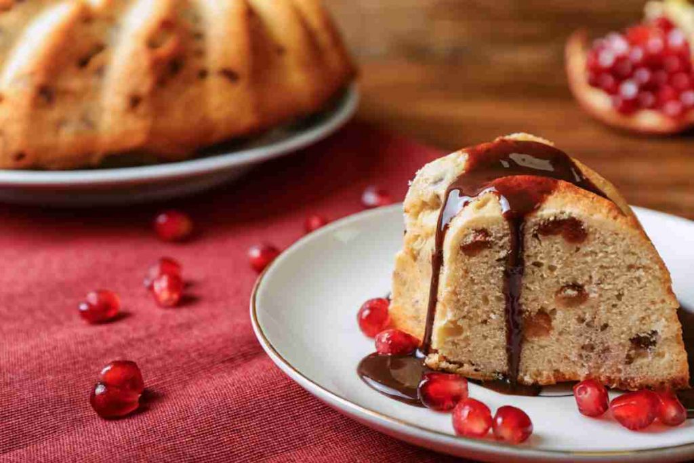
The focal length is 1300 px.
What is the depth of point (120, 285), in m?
0.434
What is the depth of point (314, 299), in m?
0.385
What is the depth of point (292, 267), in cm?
39.2
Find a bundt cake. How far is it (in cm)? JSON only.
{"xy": [533, 273], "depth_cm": 34.3}
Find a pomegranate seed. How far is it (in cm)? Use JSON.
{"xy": [442, 390], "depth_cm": 33.4}
